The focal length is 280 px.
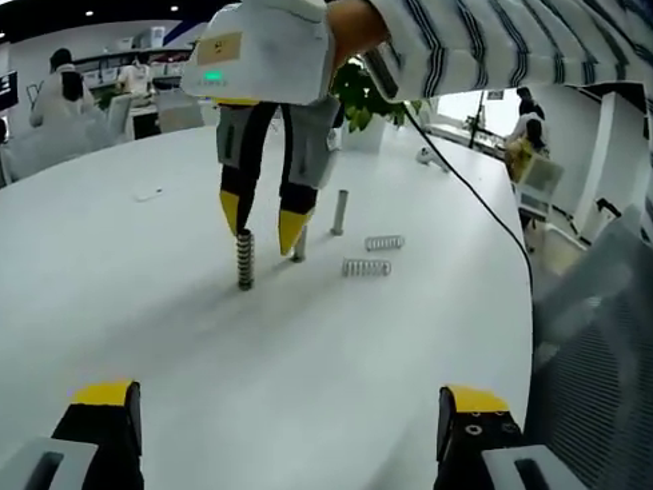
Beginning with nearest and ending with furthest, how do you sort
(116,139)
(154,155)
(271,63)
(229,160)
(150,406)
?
1. (271,63)
2. (150,406)
3. (229,160)
4. (154,155)
5. (116,139)

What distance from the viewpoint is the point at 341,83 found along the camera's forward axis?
750 millimetres

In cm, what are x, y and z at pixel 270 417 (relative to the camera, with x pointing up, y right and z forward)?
(-11.0, -3.4, 15.4)

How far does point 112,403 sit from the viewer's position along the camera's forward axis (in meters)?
0.07

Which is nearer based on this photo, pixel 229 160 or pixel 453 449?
pixel 453 449

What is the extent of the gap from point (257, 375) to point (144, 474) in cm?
10.8

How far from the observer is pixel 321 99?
15.5 cm

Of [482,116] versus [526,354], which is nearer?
[526,354]

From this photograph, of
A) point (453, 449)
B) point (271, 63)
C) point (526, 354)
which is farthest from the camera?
point (526, 354)

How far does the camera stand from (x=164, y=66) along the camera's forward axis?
4287 mm

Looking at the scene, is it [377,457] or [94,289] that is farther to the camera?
[94,289]

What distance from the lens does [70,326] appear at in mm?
166

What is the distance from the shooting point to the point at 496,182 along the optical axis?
908mm

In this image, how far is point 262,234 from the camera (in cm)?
34.6

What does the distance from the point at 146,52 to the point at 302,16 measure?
6.40 m

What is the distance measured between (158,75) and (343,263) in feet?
20.65

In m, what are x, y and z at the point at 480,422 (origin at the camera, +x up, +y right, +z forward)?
(-0.060, 0.056, 0.073)

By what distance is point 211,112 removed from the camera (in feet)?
9.48

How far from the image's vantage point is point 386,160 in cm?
80.5

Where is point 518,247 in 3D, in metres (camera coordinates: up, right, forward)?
(0.000, 0.362, 0.439)

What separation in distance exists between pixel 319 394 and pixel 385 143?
1076mm

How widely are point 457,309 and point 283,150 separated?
0.64 metres

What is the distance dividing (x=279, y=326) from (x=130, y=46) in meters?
6.28
